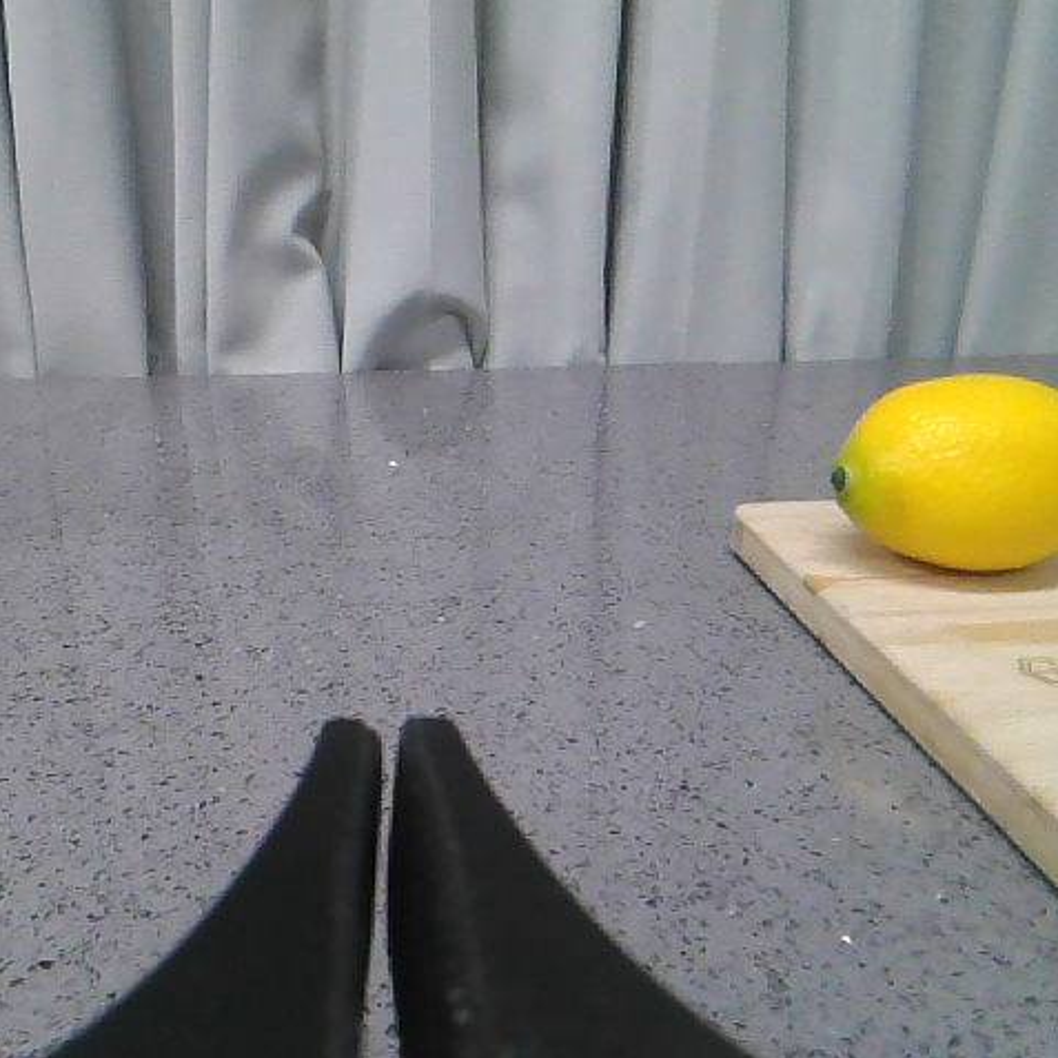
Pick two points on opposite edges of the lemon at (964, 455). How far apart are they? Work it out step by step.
Physical span ≈ 6.3 cm
Endpoints: (964, 375), (964, 571)
Span in the image = 571 − 375 = 196 px
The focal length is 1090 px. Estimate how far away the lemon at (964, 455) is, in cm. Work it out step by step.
Distance = focal length × physical span ÷ span in the image = 1090 × 6.3 ÷ 196 = 35.0 cm
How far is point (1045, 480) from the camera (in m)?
0.334
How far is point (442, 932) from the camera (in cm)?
7.7
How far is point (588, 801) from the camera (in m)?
0.281
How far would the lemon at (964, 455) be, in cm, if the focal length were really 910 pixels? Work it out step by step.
Distance = focal length × physical span ÷ span in the image = 910 × 6.3 ÷ 196 = 29.2 cm
